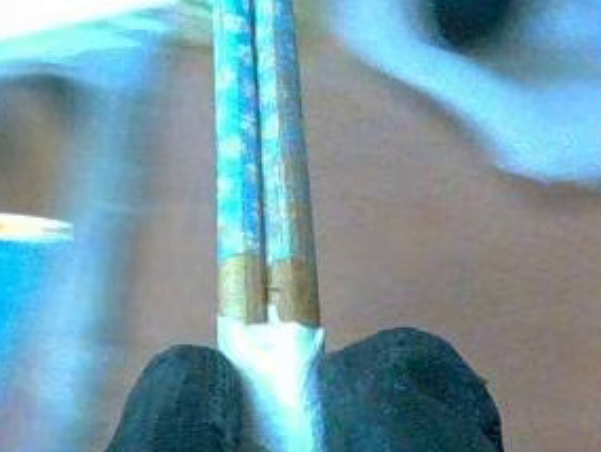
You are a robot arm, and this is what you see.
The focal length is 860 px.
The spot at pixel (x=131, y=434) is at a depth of 3.0 inches.
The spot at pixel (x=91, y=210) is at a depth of 13.6 inches.
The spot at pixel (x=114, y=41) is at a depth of 20.2 inches.
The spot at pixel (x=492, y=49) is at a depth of 13.0 inches.
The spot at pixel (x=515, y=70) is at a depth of 13.0 inches.
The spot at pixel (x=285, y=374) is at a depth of 3.9 inches.
